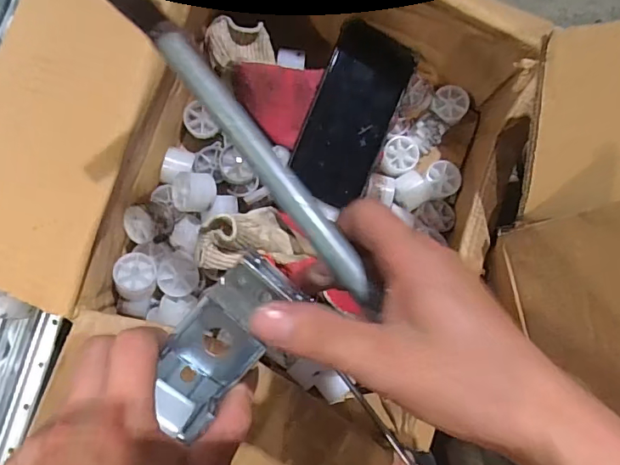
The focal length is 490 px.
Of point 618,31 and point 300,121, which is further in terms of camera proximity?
point 300,121

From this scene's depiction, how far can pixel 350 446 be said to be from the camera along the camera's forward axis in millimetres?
358

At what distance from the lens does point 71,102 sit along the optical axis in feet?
1.142

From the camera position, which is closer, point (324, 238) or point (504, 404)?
point (504, 404)

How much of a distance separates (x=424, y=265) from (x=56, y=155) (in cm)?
27.0

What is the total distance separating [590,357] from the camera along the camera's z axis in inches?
12.30

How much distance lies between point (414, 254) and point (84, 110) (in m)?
0.262

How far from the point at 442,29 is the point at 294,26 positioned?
0.202 m

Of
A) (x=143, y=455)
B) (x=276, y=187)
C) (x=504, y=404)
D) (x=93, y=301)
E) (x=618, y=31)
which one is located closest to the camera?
(x=504, y=404)

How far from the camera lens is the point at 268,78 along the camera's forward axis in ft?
1.383

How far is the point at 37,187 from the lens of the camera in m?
0.342

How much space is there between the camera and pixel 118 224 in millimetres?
407

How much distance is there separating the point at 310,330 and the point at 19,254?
9.92 inches

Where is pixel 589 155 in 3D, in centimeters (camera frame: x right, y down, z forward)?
(19.5, -5.4, 34.0)

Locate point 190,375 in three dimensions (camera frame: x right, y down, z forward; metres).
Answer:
(-0.069, 0.083, 0.283)

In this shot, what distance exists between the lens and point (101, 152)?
335 millimetres

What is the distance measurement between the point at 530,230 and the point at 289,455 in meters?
0.244

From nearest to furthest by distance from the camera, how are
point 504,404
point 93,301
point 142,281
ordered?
point 504,404 < point 93,301 < point 142,281

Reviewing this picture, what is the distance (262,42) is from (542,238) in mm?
294

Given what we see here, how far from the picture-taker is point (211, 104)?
24.9 centimetres

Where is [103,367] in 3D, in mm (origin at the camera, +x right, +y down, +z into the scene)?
(-98, 64, 231)

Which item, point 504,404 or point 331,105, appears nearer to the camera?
point 504,404

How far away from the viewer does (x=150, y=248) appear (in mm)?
437
